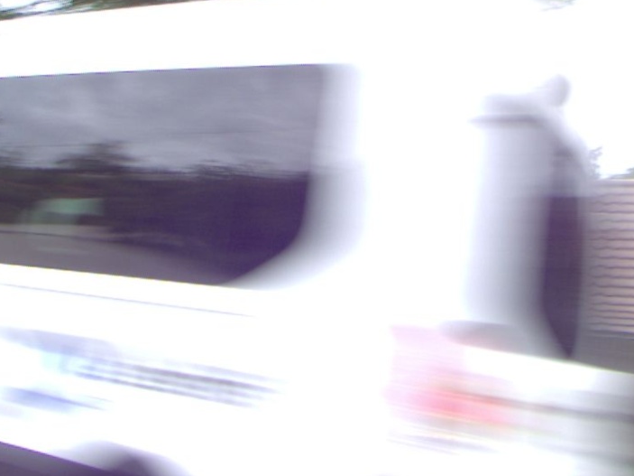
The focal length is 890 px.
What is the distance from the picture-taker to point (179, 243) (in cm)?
279

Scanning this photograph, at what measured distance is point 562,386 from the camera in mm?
2948

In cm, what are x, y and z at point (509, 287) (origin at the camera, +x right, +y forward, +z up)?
(59, 265, -14)

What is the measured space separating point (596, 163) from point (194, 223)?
1487 mm

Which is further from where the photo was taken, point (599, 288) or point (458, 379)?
point (599, 288)

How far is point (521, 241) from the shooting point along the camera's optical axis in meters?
2.79

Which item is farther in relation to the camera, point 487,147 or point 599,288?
point 599,288

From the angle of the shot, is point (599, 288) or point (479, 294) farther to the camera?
point (599, 288)

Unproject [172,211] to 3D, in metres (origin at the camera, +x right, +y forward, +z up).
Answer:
(-0.47, 3.02, 0.08)

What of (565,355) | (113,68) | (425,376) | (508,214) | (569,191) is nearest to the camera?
(425,376)

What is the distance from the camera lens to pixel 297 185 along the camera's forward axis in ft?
16.2

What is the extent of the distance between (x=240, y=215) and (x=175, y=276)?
31cm

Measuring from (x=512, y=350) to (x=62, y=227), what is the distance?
171 cm

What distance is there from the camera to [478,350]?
2.51m

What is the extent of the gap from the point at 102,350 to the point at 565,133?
1741 millimetres

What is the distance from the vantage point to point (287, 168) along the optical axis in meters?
4.84

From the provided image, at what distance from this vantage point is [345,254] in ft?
8.47

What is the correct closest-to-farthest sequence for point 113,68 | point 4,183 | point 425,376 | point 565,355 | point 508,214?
1. point 425,376
2. point 508,214
3. point 565,355
4. point 113,68
5. point 4,183

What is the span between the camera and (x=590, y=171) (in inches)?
127

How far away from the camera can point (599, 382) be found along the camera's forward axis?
3.34 metres

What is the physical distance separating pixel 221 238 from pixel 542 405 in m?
1.15

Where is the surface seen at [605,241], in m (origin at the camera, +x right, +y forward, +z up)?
(1.09, 3.27, -0.01)

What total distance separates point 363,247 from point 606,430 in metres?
1.42
